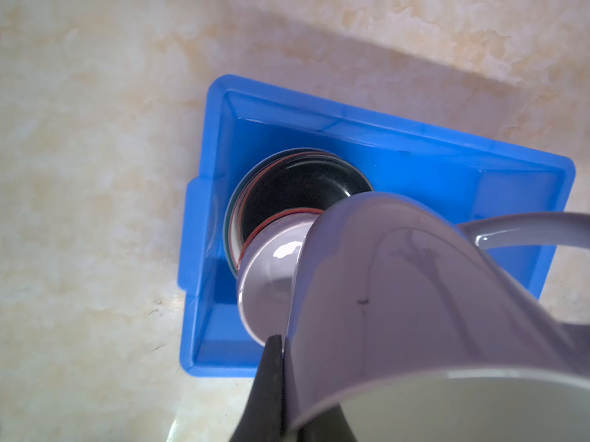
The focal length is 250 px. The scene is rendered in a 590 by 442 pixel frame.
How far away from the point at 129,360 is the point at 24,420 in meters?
0.139

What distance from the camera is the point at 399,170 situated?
326mm

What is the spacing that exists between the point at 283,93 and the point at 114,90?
190 millimetres

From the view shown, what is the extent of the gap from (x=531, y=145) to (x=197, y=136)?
17.96 inches

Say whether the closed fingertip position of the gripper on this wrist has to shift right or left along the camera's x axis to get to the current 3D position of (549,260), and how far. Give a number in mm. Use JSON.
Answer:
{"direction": "right", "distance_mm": 284}

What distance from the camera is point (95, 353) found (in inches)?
11.90

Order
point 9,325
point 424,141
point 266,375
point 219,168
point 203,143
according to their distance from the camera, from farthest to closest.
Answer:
point 9,325, point 424,141, point 219,168, point 203,143, point 266,375

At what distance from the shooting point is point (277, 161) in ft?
0.797

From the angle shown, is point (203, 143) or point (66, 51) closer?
point (203, 143)

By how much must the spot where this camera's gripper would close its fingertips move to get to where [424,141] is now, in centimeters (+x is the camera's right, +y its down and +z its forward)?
(13.1, -12.1, 15.0)

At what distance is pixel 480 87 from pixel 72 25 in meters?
0.472

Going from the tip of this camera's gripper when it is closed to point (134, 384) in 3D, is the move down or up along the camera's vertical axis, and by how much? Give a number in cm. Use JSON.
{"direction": "down", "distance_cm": 14.9}

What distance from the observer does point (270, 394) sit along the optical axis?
0.066m

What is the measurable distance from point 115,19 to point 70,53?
0.180 feet

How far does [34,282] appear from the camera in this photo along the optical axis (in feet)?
0.896

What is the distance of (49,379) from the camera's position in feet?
0.979

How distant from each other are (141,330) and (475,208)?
1.548 feet

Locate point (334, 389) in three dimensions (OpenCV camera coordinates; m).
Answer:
(0.009, 0.036, 0.058)

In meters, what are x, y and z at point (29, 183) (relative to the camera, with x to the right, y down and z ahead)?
(-0.282, -0.037, 0.253)

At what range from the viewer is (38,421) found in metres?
0.306

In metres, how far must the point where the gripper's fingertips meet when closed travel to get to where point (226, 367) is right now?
0.185

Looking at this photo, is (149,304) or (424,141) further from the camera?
(149,304)

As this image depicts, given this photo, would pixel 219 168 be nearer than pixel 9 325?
Yes

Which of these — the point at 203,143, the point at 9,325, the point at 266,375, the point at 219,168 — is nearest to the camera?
the point at 266,375

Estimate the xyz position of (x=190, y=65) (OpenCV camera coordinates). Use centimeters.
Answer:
(-11.3, -15.7, 25.8)

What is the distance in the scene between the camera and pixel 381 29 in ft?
0.948

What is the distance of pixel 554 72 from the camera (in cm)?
34.5
